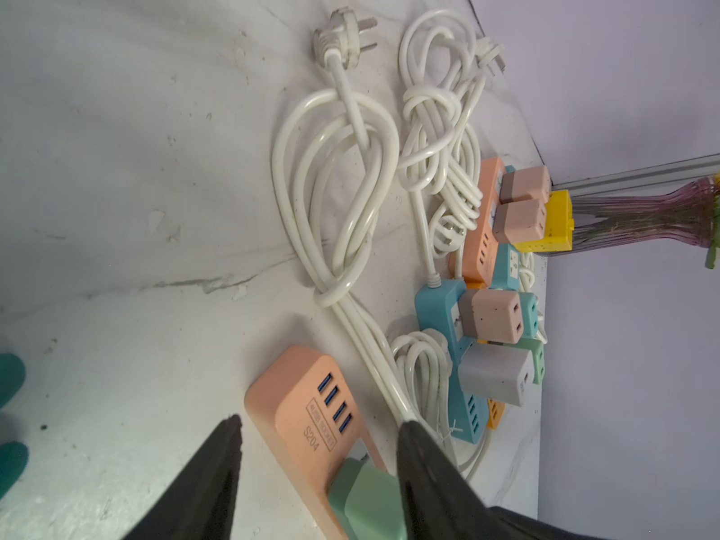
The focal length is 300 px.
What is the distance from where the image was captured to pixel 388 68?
0.278 meters

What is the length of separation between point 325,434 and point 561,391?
679 millimetres

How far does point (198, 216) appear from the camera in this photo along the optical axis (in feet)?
0.486

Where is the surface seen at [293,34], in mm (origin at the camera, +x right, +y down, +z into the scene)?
(-45, -146, 195)

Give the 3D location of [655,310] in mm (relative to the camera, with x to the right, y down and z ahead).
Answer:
(548, 70, 641)

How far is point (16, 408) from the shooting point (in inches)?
3.83

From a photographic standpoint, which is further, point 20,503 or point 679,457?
point 679,457

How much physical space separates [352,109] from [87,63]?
0.126 metres

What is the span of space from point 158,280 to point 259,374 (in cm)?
7.7

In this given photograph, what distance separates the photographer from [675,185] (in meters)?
0.676

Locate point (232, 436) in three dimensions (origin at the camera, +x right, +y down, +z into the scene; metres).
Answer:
(-0.036, 0.044, 0.082)

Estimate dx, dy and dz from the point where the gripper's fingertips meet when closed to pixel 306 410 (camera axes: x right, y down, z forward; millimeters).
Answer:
(-19, 23, 71)

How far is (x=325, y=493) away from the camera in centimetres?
17.5

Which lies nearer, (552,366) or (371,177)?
(371,177)

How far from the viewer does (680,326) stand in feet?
2.022

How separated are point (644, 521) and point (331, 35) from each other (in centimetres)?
81.8

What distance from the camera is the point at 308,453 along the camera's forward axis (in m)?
0.167

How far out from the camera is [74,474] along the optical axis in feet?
0.360

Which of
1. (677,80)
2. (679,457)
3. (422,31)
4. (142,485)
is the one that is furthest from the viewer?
(679,457)

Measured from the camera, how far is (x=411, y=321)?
0.304m

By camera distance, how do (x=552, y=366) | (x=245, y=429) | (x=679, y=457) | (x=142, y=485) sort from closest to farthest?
1. (x=142, y=485)
2. (x=245, y=429)
3. (x=679, y=457)
4. (x=552, y=366)

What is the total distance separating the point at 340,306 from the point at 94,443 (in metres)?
0.135

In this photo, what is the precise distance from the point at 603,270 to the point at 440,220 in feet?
1.887

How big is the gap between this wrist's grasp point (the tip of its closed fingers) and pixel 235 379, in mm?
91

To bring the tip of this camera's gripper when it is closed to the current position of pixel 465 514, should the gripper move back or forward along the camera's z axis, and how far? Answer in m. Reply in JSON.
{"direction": "back", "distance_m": 0.031}

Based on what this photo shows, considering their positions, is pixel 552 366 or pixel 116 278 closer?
pixel 116 278

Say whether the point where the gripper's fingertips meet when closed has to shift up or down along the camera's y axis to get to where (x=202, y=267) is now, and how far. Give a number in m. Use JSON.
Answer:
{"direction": "up", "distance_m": 0.050}
